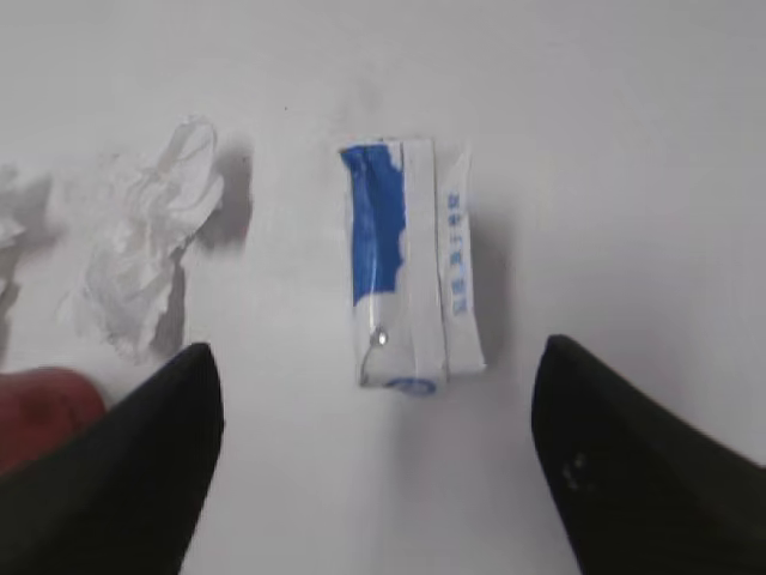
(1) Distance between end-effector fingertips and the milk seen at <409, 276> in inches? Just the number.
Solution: 1.5
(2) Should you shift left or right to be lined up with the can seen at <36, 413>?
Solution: left
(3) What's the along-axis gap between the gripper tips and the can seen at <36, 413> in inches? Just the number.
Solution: 2.9
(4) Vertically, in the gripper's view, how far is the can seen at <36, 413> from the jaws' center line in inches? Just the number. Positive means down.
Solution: 2.4
